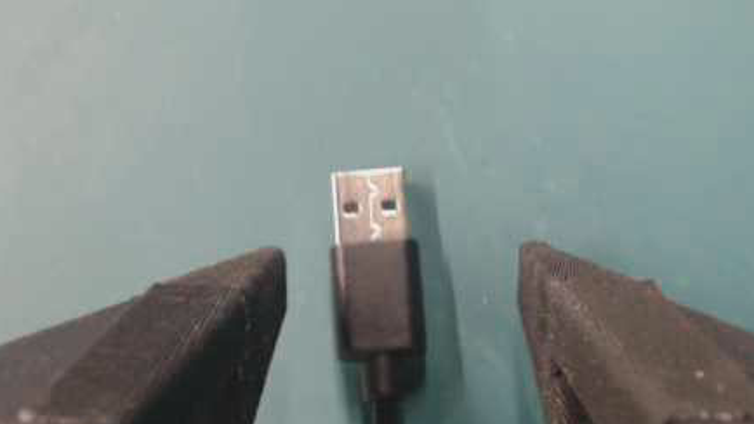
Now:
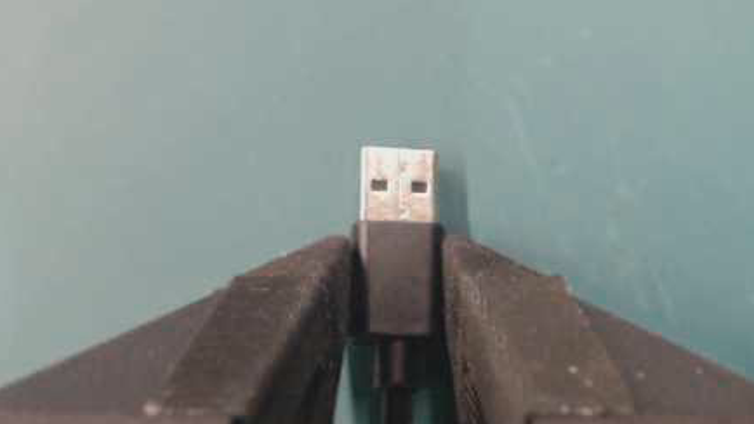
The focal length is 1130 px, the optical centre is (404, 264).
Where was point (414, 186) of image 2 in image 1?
[384, 206]
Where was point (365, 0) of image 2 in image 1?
[326, 45]
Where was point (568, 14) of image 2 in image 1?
[508, 38]
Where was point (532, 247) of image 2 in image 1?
[493, 246]
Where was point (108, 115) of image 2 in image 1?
[103, 169]
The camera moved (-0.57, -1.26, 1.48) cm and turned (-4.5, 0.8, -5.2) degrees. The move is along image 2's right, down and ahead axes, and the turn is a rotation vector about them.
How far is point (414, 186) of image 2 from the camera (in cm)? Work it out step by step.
Same point in image 1: (384, 206)
Lens distortion: small
Corrected for the turn = (384, 206) rotated by (4.5, -0.8, 5.2) degrees = (377, 114)
Shift in y = 114 - 186 = -72 px
Pixels from centre = 114 - 264 = -150 px
Depth = (focal length * move down - pixels from centre * move ahead) / shift = (1130 * (-1.26) - (-150) * 1.48) / (-72) = (-1423.8 - (-222)) / (-72) = -1201.8 / (-72) = 16.7 cm
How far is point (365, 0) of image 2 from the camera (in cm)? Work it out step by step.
Same point in image 1: (326, 45)
Lens distortion: small
Corrected for the turn = (326, 45) rotated by (4.5, -0.8, 5.2) degrees = (333, -56)
Shift in y = -56 - 0 = -56 px
Pixels from centre = -56 - 264 = -320 px
Depth = (focal length * move down - pixels from centre * move ahead) / shift = (1130 * (-1.26) - (-320) * 1.48) / (-56) = (-1423.8 - (-473.6)) / (-56) = -950.2 / (-56) = 17.0 cm
